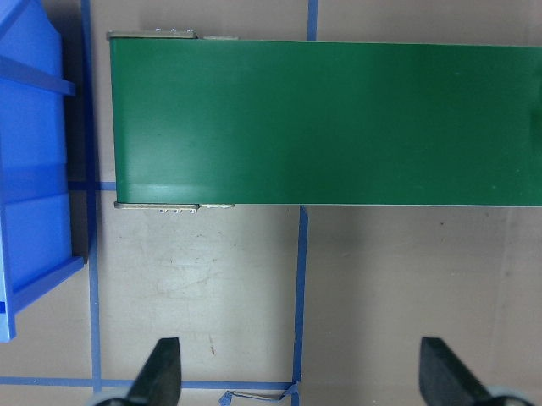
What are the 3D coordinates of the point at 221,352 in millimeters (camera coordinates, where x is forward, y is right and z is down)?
(470, -62, 177)

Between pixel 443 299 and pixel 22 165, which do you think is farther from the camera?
pixel 443 299

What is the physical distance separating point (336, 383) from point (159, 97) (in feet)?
1.26

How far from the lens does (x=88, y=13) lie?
1.355 ft

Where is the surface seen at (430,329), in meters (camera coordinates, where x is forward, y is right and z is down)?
(0.473, 0.190, 0.151)

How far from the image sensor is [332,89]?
1.201 ft

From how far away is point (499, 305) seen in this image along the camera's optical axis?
47.2 centimetres

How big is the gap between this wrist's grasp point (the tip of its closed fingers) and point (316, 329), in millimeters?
325

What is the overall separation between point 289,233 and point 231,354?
0.16 meters

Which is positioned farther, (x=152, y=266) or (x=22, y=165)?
(x=152, y=266)

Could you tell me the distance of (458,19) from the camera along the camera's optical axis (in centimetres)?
42.4

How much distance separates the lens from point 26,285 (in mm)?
346

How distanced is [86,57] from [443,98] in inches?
14.47

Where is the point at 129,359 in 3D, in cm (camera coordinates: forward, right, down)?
(46.8, -17.2, 18.5)

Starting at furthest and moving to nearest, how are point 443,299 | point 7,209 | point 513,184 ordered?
point 443,299 → point 513,184 → point 7,209

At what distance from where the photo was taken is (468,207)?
454 mm

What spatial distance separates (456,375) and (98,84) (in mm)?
431

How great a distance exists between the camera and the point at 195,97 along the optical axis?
0.36m

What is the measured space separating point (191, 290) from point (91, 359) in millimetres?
149

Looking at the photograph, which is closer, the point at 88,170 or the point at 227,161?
the point at 227,161

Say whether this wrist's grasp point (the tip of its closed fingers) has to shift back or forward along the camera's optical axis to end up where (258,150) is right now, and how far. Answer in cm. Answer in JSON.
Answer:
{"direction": "forward", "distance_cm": 21.1}

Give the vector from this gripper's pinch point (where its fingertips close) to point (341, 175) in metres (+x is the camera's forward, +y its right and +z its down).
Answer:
(0.216, 0.053, -0.085)

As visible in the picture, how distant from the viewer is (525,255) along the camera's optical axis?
464 millimetres

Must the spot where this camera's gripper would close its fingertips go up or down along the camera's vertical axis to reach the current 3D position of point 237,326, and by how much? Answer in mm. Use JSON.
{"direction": "down", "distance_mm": 87}

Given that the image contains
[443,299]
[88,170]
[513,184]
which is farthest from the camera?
[443,299]

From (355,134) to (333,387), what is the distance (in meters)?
0.31

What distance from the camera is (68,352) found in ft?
1.53
